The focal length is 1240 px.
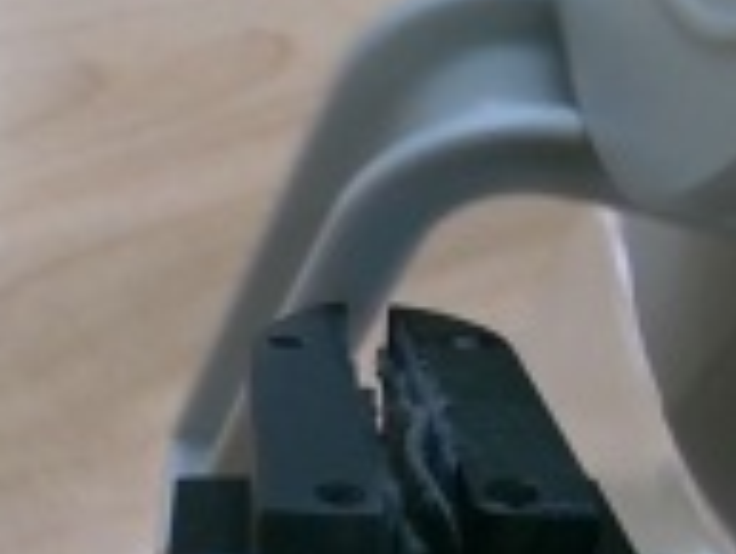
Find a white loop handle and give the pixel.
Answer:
[379, 111]

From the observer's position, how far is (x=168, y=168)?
219mm

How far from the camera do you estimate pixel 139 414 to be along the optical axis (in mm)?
179

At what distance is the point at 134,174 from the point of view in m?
0.21

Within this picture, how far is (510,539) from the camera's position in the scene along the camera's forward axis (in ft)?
0.26

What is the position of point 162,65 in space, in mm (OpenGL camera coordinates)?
(-40, 40, -238)

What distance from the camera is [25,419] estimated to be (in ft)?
0.56

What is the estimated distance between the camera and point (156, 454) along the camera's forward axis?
0.574 ft

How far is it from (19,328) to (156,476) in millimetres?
33

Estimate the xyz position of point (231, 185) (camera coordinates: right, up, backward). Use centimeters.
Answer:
(-2.5, 1.6, -22.1)

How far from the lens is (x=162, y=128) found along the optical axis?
226mm

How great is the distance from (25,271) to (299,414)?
0.363 feet

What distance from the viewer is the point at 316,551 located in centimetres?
8.0
